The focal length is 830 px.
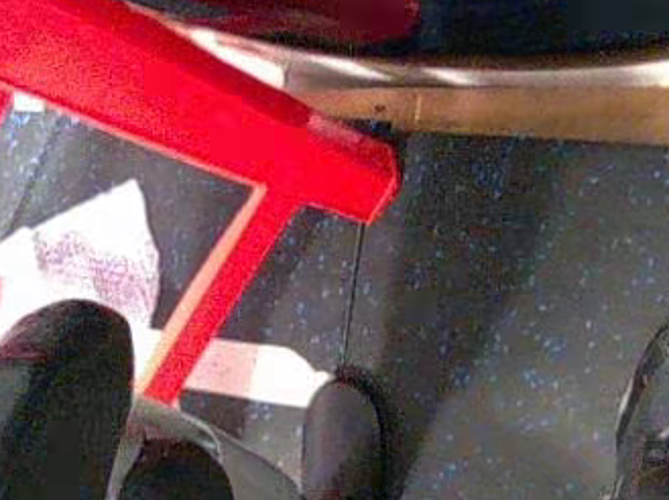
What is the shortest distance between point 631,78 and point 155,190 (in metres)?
0.459

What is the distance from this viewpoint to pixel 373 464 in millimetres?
644

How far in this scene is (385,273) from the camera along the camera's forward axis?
66.1 cm

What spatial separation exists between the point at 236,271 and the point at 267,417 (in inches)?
5.52

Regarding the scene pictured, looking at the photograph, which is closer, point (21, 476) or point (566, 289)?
point (21, 476)

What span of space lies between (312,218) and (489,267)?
153 millimetres

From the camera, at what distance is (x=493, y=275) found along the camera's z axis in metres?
0.633

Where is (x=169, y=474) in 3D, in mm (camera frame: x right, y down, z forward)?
(-62, 85, 307)

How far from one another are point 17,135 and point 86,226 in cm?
14.6

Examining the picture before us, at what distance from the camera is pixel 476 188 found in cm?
64.3

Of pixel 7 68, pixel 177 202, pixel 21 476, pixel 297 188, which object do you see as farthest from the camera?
pixel 177 202

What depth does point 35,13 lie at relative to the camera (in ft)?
1.160

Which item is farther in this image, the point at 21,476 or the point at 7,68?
the point at 7,68

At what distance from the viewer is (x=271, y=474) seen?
0.487m

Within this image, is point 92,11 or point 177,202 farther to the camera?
point 177,202

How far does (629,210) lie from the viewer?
23.86 inches

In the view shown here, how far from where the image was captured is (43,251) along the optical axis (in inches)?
35.64

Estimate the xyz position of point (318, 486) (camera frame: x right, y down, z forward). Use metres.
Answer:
(-0.012, 0.188, 0.651)

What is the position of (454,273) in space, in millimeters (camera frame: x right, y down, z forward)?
(92, 19, 642)

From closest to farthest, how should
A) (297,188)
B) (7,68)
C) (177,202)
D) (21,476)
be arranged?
(21,476), (7,68), (297,188), (177,202)

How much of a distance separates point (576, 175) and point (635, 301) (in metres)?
0.100

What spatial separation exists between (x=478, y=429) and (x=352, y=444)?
0.098 m

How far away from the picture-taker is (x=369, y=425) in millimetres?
652
